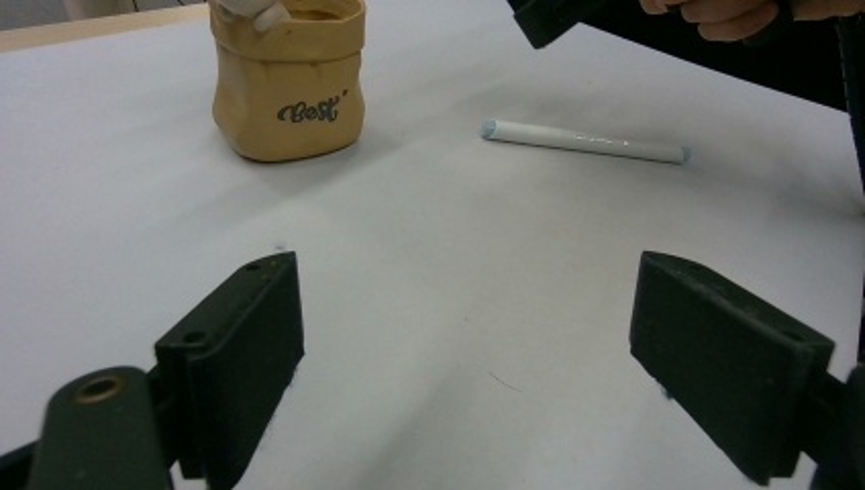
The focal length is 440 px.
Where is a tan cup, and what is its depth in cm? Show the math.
Pixel: (290, 96)
Endpoints: (219, 80), (358, 80)
Span in pixels = 358 − 219 = 139 px
Physical span ≈ 7.1 cm
Depth = focal length × physical span ÷ span in pixels = 440 × 7.1 ÷ 139 = 22.5 cm
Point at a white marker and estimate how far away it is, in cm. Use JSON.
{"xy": [496, 129], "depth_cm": 29.6}
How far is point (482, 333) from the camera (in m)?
0.19
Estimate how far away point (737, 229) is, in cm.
26.9
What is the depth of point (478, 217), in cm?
24.4
